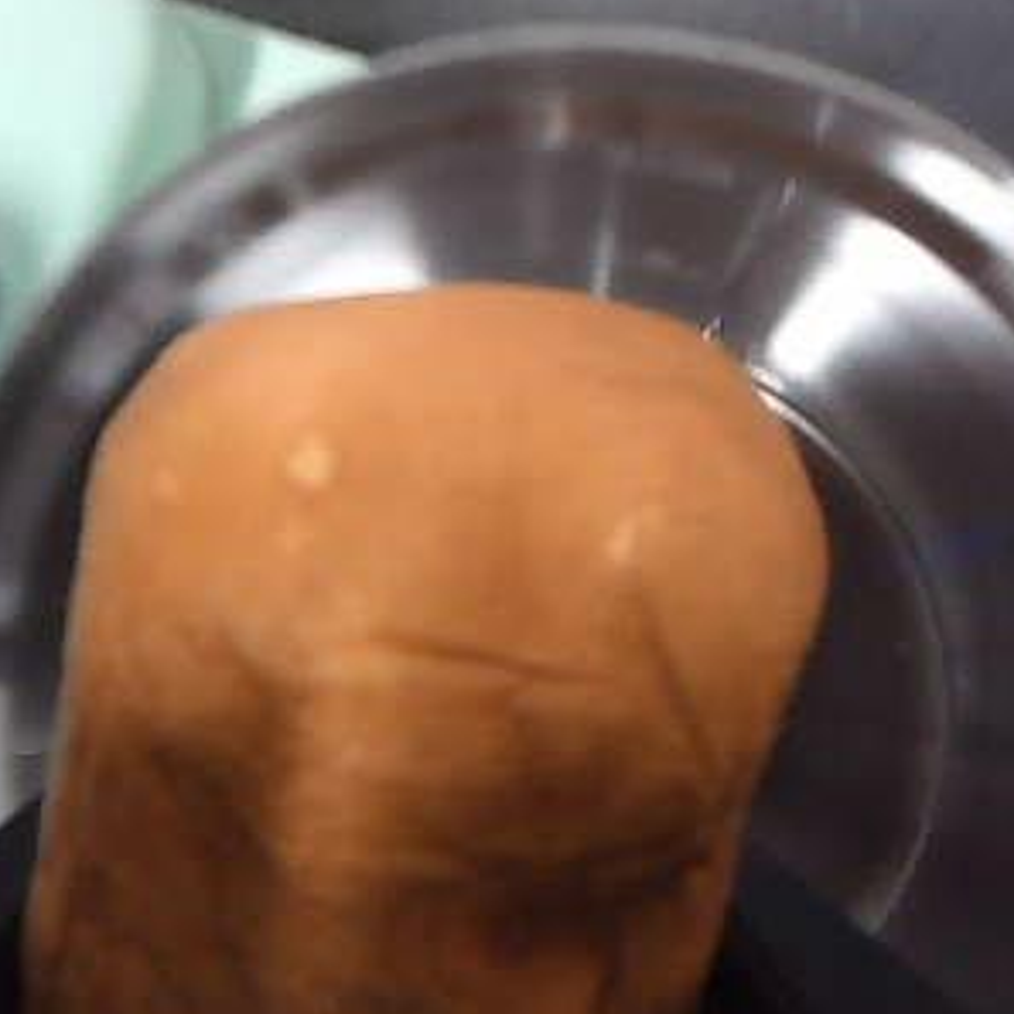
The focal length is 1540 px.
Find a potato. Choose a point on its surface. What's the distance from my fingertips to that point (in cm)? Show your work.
Where the fingertips would meet: pixel (354, 842), depth ≈ 12.3 cm
Potato: pixel (418, 756), depth ≈ 8.5 cm
Forward = object depth - fingertip depth = 8.5 - 12.3 = -3.8 cm
Right of the fingertips ≈ 0.3 cm
Down from the fingertips ≈ -1.4 cm
Straight-line distance = √(forward² + right² + down²) = √((-3.8)² + 0.3² + (-1.4)²) = 4.1 cm
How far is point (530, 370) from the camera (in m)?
0.09
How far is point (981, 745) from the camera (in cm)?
19.4
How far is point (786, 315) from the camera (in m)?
0.18
